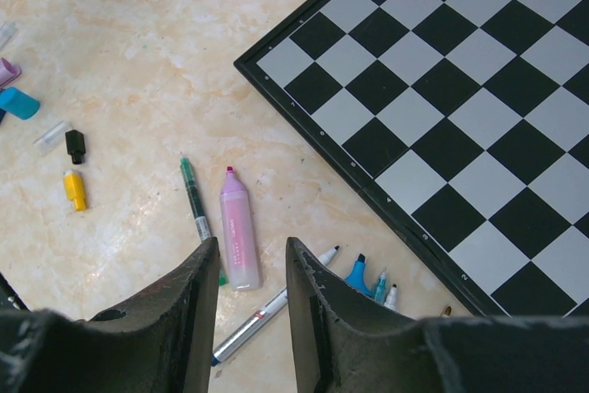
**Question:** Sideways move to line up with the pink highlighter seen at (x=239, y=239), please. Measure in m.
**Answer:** Left 0.014 metres.

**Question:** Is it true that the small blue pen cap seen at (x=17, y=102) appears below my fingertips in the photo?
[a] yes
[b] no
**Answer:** [b]

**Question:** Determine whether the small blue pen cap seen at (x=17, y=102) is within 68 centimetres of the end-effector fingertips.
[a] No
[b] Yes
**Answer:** [b]

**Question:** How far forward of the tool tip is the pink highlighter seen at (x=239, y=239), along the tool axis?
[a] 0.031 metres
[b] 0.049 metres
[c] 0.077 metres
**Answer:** [c]

